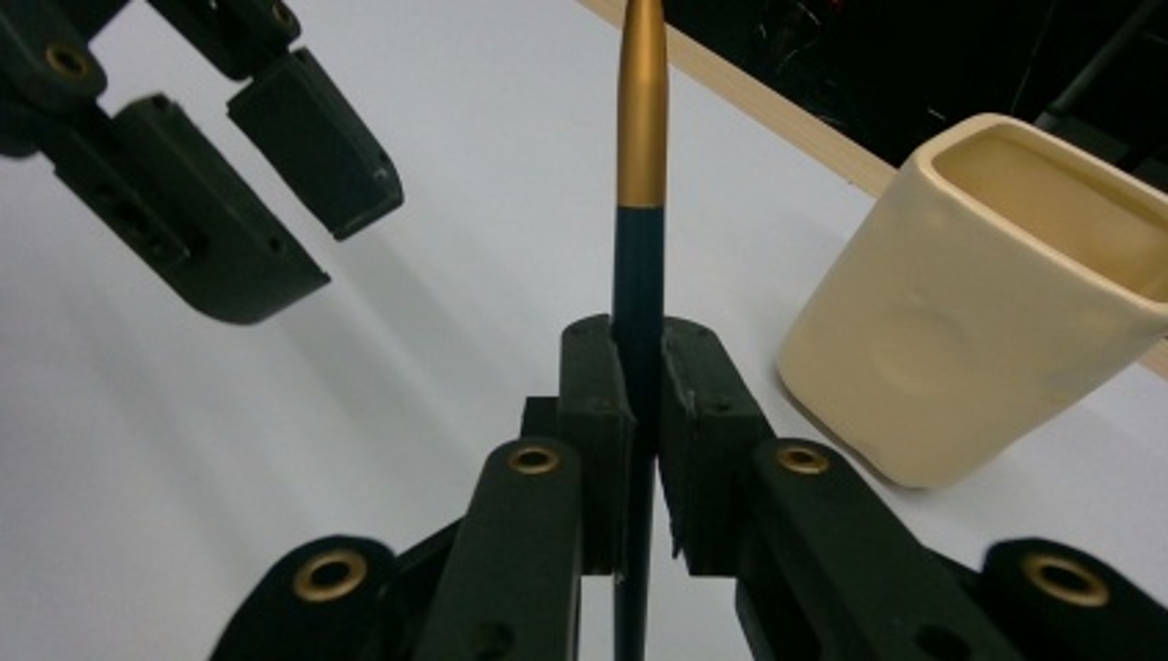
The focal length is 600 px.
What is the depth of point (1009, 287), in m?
0.17
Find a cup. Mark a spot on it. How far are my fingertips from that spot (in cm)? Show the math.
Where the fingertips would meet: pixel (630, 364), depth ≈ 11.2 cm
Cup: pixel (982, 309), depth ≈ 17.6 cm
Ahead = object depth − fingertip depth = 17.6 − 11.2 = 6.4 cm
Right of the fingertips ≈ 10.9 cm
Down from the fingertips ≈ -1.2 cm
Straight-line distance = √(ahead² + right² + down²) = √(6.4² + 10.9² + (-1.2)²) = 12.7 cm
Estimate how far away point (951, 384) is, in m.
0.19
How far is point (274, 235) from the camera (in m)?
0.11
